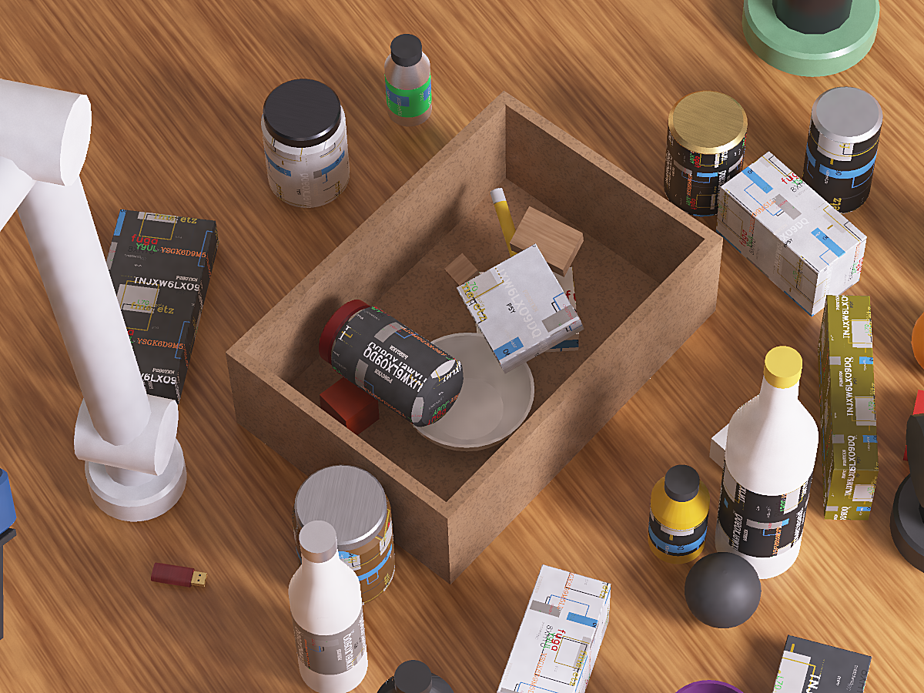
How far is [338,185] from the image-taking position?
2.74 m

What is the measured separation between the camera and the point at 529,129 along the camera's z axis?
8.749 ft

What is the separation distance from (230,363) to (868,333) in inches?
22.45

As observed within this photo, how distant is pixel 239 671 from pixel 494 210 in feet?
1.76

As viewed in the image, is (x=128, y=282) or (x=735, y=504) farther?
(x=128, y=282)

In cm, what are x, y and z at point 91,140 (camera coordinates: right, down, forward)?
(-36.4, -20.2, 280.0)

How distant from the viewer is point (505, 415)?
8.573 ft

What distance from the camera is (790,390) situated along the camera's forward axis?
2.31 m

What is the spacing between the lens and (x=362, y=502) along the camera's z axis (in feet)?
8.01

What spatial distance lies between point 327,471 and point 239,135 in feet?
1.56

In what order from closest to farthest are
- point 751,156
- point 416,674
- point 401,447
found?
point 416,674 < point 401,447 < point 751,156

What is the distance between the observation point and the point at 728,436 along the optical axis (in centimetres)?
239.1

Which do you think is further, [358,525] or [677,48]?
[677,48]

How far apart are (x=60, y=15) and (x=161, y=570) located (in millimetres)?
656

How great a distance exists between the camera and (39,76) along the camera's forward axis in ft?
9.33

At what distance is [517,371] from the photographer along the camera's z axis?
2617 millimetres

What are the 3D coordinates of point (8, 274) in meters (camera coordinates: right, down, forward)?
(-0.431, -0.068, 2.717)
